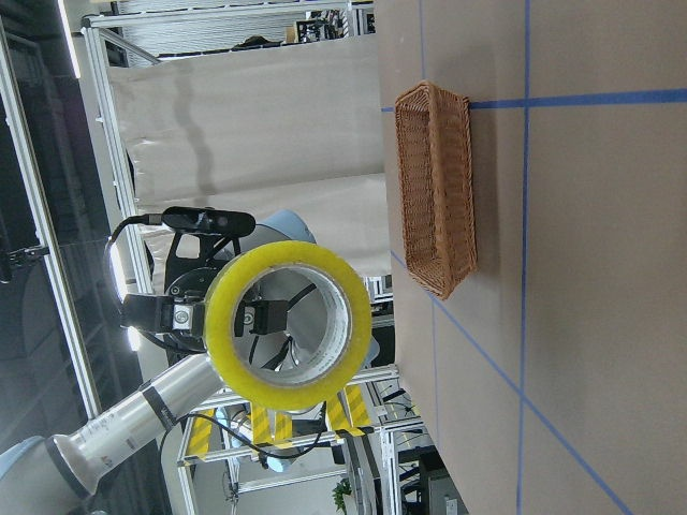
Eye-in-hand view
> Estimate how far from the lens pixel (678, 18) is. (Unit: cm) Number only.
36.0
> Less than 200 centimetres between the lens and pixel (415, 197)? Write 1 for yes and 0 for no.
1
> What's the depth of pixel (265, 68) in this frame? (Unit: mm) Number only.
1806
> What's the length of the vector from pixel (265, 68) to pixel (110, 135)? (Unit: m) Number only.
0.615
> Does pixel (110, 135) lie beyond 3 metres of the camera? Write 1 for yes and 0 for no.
0
